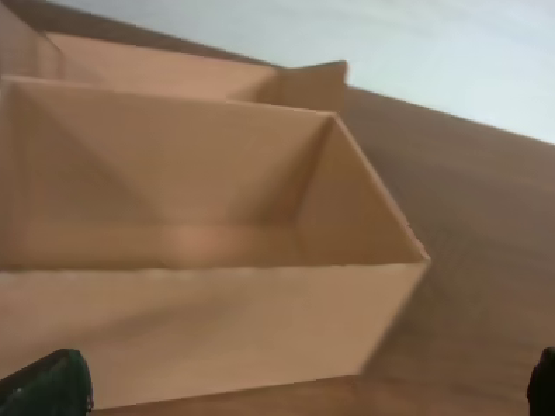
[request] To get my fingers lined up with the box seen at (x=170, y=236), which way and how far do I move sideways? Tell me briefly.
[reply] 10.1 cm to the left or so.
[request] What's the forward offset of the box seen at (x=170, y=236) from the fingertips along the tool axis? Tell me briefly.
[reply] 20.3 cm.
